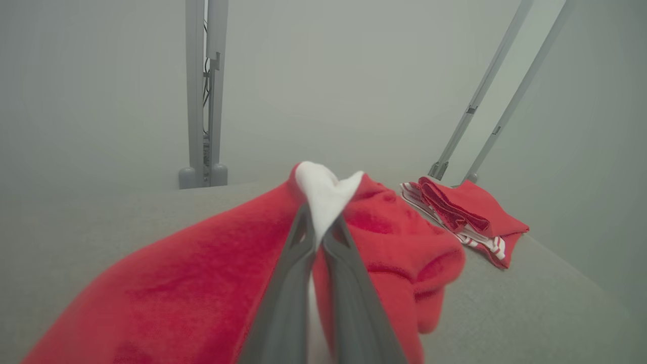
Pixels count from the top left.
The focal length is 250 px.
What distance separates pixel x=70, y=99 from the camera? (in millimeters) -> Approximately 419mm.
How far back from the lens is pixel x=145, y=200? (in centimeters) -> Maybe 29.4cm.
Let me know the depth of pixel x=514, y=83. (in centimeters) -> It's about 89.6cm away.
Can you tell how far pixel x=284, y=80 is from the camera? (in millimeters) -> 604mm.
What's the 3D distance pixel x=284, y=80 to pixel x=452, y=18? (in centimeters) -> That's roughly 55.8cm.
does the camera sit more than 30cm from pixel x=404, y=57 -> yes
